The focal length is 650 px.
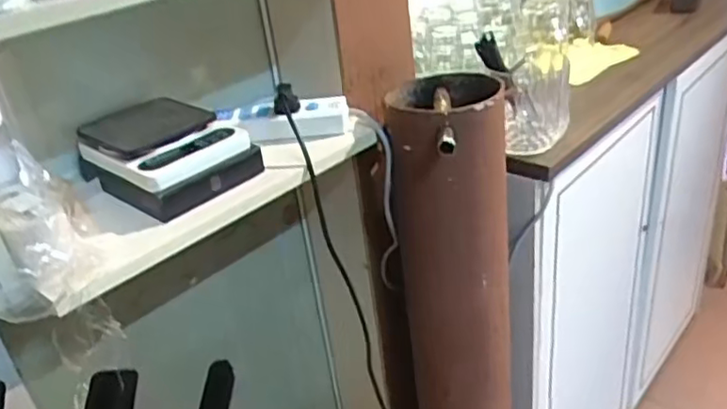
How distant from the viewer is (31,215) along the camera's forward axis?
24.48 inches

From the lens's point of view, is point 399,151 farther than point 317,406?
No

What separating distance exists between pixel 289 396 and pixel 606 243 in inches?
29.41

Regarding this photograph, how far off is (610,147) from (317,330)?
0.65 metres

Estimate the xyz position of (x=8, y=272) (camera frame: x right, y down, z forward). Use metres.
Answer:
(-0.333, 0.064, 0.605)

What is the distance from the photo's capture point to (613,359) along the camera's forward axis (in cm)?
151.2

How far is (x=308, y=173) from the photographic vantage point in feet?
2.57

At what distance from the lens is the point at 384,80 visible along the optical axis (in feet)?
3.09

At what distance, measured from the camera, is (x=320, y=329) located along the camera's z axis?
1280 millimetres

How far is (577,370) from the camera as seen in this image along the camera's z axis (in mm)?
1459

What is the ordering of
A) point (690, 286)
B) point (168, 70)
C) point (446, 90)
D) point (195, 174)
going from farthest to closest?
point (690, 286), point (168, 70), point (446, 90), point (195, 174)

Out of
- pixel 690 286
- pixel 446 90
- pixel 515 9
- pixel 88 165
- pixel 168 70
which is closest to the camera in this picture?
pixel 88 165

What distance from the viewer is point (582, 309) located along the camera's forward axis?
1.36 metres

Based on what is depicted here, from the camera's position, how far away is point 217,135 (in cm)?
76.2

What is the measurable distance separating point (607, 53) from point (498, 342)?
0.60 metres

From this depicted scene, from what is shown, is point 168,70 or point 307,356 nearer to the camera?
point 168,70

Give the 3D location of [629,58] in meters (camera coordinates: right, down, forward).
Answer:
(0.506, -0.277, 1.228)

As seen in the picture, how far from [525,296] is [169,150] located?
0.62 meters

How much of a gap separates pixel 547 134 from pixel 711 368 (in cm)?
115.5

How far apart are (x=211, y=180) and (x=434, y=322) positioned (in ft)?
1.41

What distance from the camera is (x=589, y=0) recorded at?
1283mm

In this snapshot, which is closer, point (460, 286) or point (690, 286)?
point (460, 286)

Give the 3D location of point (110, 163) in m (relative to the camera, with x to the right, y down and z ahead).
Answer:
(-0.290, -0.047, 0.740)
